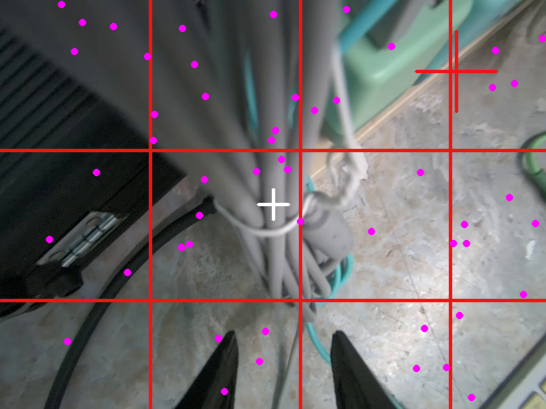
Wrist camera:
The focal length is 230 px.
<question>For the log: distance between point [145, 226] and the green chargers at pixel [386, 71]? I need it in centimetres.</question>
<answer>14.7 centimeters</answer>
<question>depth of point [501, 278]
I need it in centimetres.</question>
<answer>12.8 centimeters</answer>
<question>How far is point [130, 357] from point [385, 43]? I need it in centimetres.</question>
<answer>19.3 centimeters</answer>
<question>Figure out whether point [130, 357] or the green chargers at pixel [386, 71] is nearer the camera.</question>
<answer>the green chargers at pixel [386, 71]</answer>
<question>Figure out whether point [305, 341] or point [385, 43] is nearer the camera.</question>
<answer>point [385, 43]</answer>
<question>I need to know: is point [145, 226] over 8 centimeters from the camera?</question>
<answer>yes</answer>
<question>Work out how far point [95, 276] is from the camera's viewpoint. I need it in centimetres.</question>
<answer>14.8 centimeters</answer>
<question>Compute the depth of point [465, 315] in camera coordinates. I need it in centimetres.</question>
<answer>12.9 centimeters</answer>
